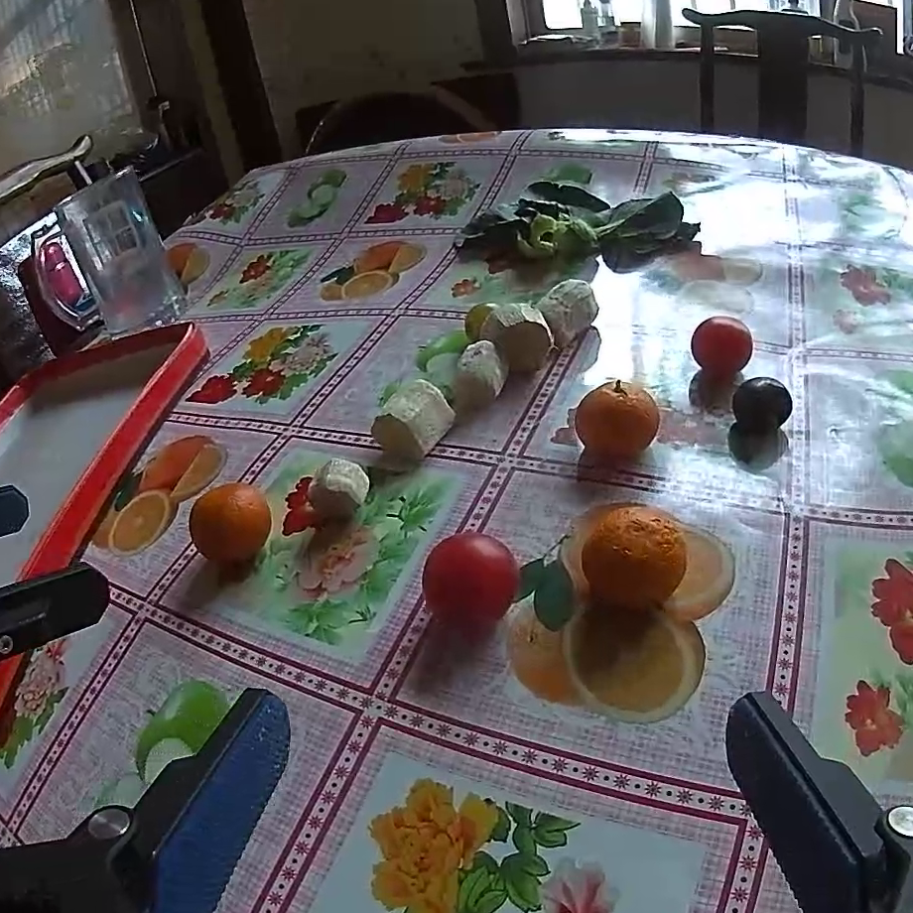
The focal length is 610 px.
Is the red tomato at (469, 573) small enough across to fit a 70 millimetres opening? Yes
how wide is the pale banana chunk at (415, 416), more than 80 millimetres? No
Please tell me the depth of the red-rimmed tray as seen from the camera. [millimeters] About 357 millimetres from the camera.
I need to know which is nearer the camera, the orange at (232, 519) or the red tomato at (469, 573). Closer: the red tomato
